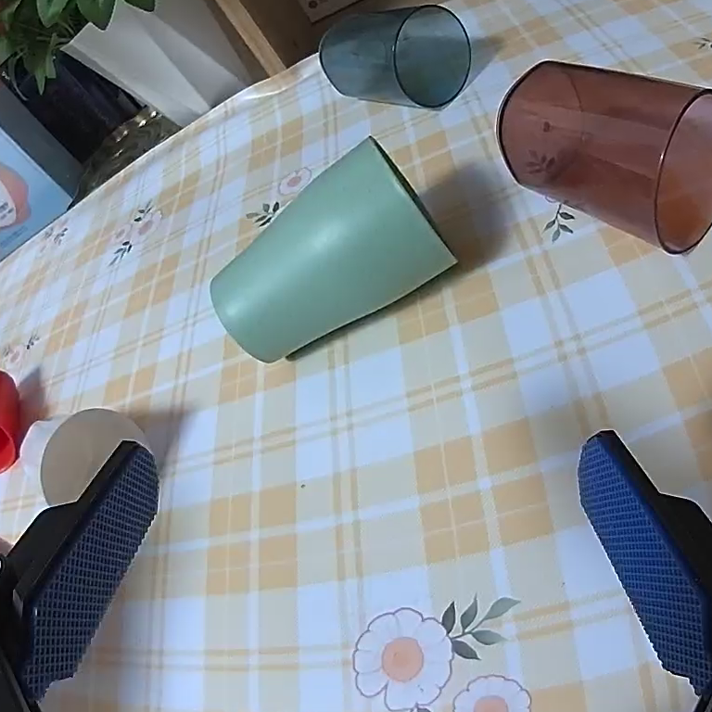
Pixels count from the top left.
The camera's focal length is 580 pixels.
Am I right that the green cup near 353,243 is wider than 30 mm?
Yes.

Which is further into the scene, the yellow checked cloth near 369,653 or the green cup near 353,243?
The green cup.

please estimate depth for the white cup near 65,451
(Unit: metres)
Around 0.247 m.

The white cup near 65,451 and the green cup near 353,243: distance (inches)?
Around 6.8 in.

